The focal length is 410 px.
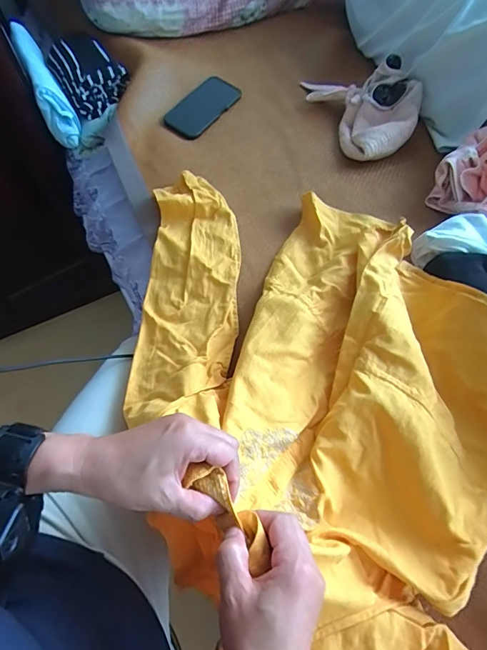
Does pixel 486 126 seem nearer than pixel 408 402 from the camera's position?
No

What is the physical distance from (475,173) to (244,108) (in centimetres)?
45.3

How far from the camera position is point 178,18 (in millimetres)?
878

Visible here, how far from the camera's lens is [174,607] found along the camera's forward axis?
832mm

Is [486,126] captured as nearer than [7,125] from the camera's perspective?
Yes

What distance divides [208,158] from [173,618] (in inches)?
35.56

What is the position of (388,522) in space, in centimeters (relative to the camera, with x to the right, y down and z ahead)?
(16.0, 21.9, 45.6)

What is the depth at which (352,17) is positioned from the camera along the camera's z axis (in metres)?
0.92

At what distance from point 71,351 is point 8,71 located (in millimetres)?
731

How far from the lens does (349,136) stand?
780mm

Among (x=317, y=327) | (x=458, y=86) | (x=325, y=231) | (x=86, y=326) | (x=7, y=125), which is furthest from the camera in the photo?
(x=86, y=326)

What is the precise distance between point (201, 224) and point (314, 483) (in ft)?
1.44

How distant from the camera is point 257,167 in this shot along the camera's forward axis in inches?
30.08

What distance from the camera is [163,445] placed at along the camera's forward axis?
1.000 ft

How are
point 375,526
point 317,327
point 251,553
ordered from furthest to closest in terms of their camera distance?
point 317,327
point 375,526
point 251,553

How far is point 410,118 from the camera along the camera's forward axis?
0.75m

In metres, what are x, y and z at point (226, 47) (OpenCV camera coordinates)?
(-0.038, -0.624, 0.926)

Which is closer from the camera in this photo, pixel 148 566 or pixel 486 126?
pixel 148 566

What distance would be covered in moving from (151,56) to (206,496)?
35.09 inches

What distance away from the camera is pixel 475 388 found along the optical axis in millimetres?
523

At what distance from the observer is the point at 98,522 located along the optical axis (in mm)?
477

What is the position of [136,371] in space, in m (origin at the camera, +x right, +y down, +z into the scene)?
(-0.150, 0.065, 0.579)

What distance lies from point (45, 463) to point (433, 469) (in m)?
0.38
